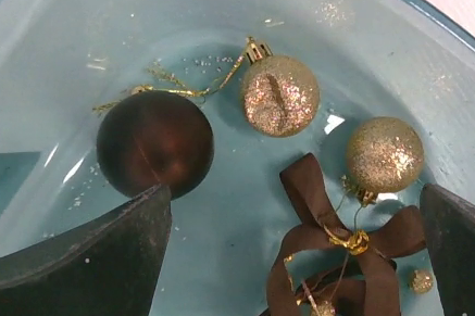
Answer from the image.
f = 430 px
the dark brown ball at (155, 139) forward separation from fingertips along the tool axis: 1 inch
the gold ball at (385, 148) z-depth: 8 inches
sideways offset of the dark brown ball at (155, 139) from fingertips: 2 inches left
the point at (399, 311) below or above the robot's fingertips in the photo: Below
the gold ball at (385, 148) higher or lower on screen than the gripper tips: Higher
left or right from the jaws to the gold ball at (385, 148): Right
